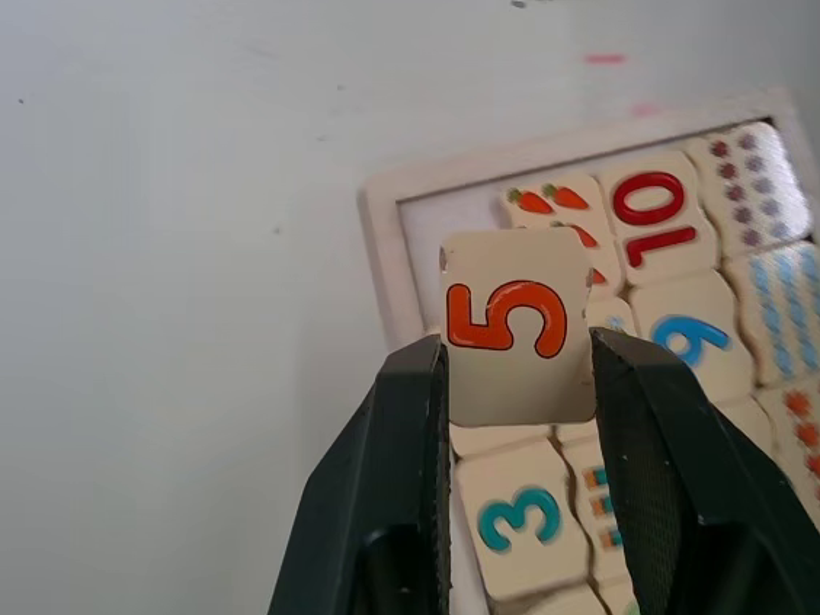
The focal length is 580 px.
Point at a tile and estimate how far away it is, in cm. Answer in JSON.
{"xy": [531, 548], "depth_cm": 14.6}
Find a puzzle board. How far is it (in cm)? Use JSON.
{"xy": [758, 308], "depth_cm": 15.5}
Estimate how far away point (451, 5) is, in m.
0.175
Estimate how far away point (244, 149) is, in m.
0.170
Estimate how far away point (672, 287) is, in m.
0.156
